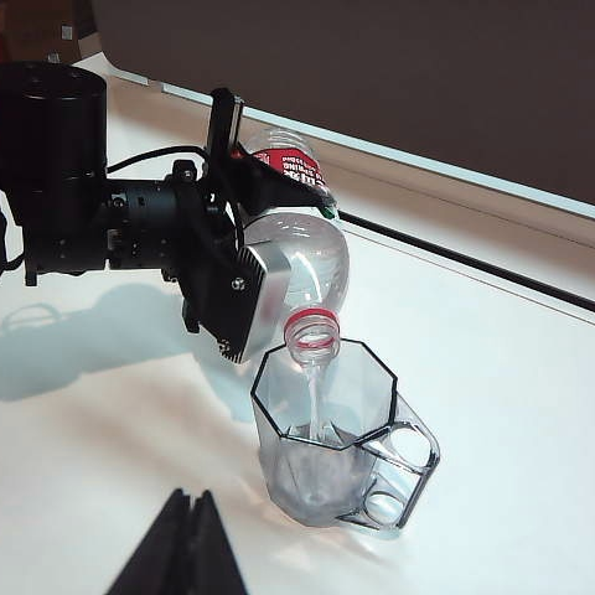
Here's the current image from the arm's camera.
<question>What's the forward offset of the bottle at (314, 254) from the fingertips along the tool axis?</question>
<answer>21 cm</answer>
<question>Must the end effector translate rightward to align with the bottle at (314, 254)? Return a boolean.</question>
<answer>true</answer>
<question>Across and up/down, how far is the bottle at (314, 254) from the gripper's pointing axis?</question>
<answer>right: 4 cm; down: 6 cm</answer>
